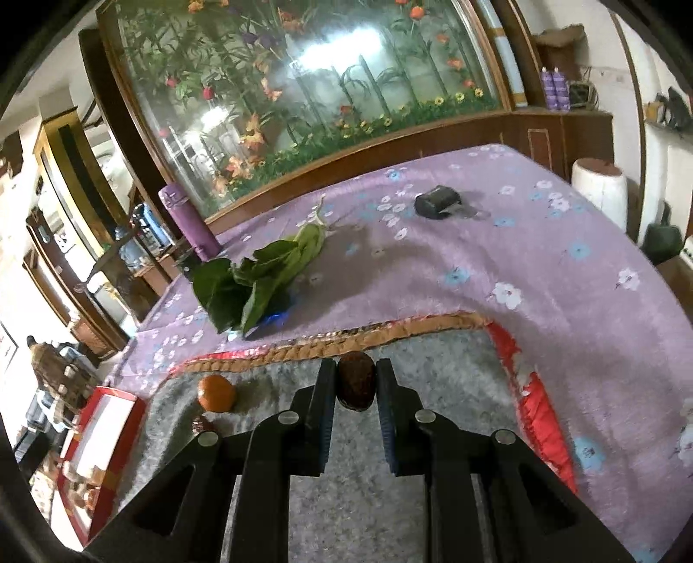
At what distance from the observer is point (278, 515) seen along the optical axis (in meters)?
0.041

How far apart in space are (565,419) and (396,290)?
179mm

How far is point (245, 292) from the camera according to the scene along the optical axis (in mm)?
290

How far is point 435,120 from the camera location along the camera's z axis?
1011mm

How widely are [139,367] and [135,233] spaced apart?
0.908 metres

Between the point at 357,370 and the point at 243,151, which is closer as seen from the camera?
the point at 357,370

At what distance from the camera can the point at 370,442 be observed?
0.479ft

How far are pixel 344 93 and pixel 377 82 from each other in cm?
16.8

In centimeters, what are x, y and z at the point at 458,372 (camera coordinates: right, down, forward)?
(6.6, 4.6, 15.2)

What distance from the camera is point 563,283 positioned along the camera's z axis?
166 mm

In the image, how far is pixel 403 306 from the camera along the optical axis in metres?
0.224

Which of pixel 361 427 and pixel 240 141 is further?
pixel 240 141

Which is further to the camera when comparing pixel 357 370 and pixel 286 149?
pixel 286 149

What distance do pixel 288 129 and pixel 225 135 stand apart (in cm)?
34.9

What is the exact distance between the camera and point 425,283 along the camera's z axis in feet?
0.774

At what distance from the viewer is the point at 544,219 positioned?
227mm

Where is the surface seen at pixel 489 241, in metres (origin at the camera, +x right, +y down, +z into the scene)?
(0.139, -0.058, 0.243)

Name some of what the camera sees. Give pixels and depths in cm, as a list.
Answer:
- dark date [355,381]: 11.0 cm
